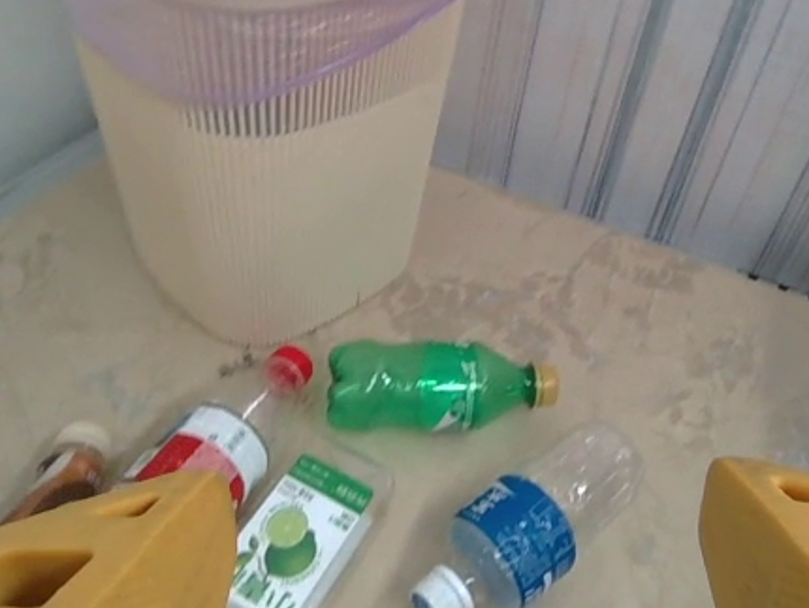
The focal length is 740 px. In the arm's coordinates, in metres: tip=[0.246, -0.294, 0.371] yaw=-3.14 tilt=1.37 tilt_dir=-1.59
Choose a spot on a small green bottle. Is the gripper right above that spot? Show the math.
Small green bottle: at (426, 388)
Going straight down, the gripper lands: below the picture
Error right in the picture ≈ 0.011 m
Error up in the picture ≈ 0.268 m
Picture right, in the arm's axes = (cos(yaw), sin(yaw)) = (cos(-3.14), sin(-3.14)) = (-1.000, -0.002)
Picture up, in the arm's axes = (-sin(yaw), cos(yaw)) = (0.002, -1.000)
Move = error right × picture right + error up × picture up = 0.011 × (-1.000, -0.002) + 0.268 × (0.002, -1.000) = (-0.010, -0.268) m
Target = tip + move = (0.246, -0.294) + (-0.010, -0.268) = (0.236, -0.562) m
Distance to move = √((-0.010)² + (-0.268)²) = 0.268 m
Lined up (within 0.02 m)? 0.268 ≥ 0.02, so no
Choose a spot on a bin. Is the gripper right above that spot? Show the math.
Bin: at (266, 185)
Going straight down, the gripper lands: below the picture
Error right in the picture ≈ -0.101 m
Error up in the picture ≈ 0.323 m
Picture right, in the arm's axes = (cos(yaw), sin(yaw)) = (cos(-3.14), sin(-3.14)) = (-1.000, -0.002)
Picture up, in the arm's axes = (-sin(yaw), cos(yaw)) = (0.002, -1.000)
Move = error right × picture right + error up × picture up = -0.101 × (-1.000, -0.002) + 0.323 × (0.002, -1.000) = (0.102, -0.323) m
Target = tip + move = (0.246, -0.294) + (0.102, -0.323) = (0.348, -0.617) m
Distance to move = √(0.102² + (-0.323)²) = 0.339 m
Lined up (within 0.02 m)? 0.339 ≥ 0.02, so no
